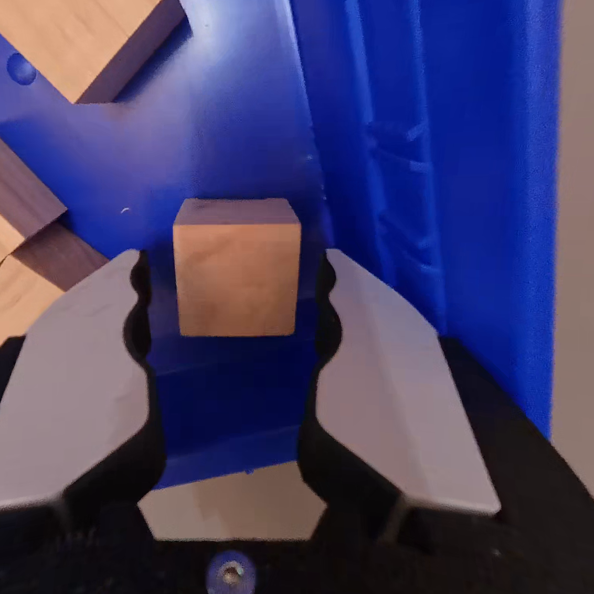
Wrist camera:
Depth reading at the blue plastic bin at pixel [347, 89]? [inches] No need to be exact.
4
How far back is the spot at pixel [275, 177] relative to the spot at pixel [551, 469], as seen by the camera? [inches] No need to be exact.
3
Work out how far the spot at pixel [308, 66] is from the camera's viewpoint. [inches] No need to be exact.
5
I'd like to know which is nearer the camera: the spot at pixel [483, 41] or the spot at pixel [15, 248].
spot at pixel [483, 41]
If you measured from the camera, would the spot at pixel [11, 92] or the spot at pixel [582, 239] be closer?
spot at pixel [11, 92]
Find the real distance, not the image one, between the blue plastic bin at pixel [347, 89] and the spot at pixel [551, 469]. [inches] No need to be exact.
4
